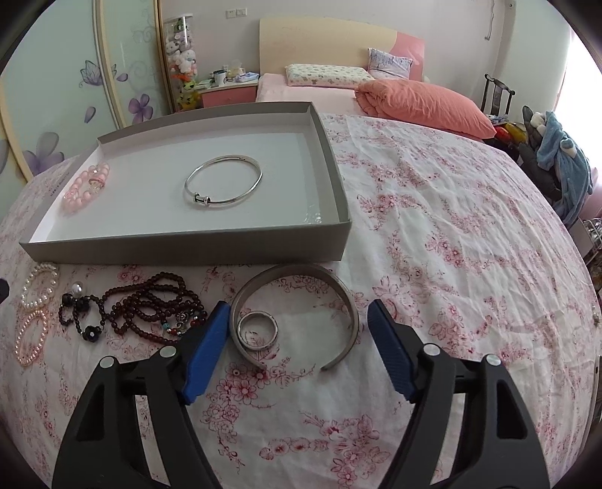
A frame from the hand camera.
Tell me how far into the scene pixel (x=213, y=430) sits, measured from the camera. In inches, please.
3
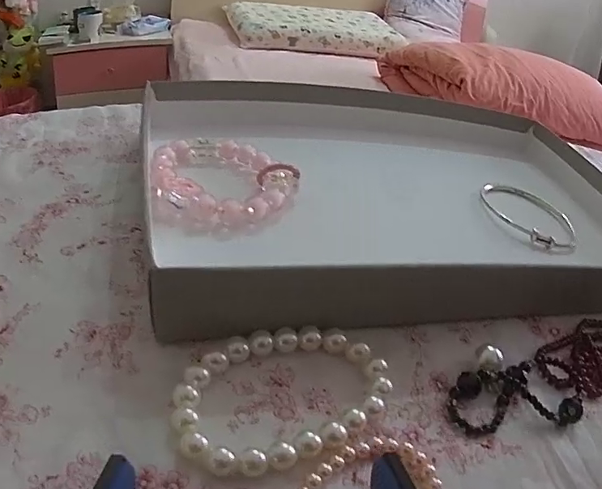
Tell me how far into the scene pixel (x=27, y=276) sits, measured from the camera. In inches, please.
8
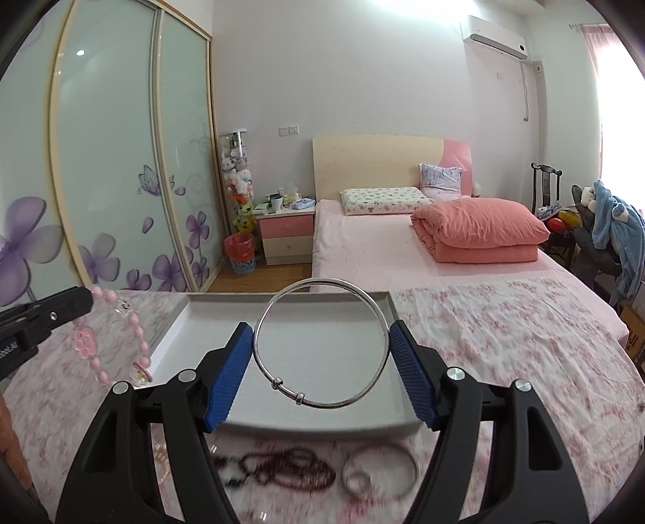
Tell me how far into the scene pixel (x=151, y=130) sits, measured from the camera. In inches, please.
44
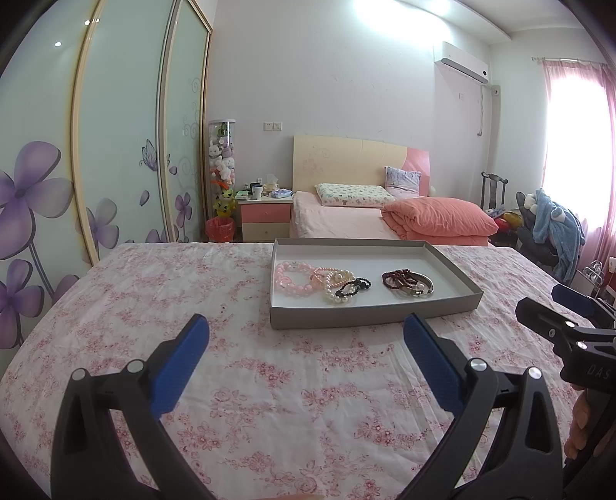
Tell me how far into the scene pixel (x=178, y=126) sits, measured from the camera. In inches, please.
56
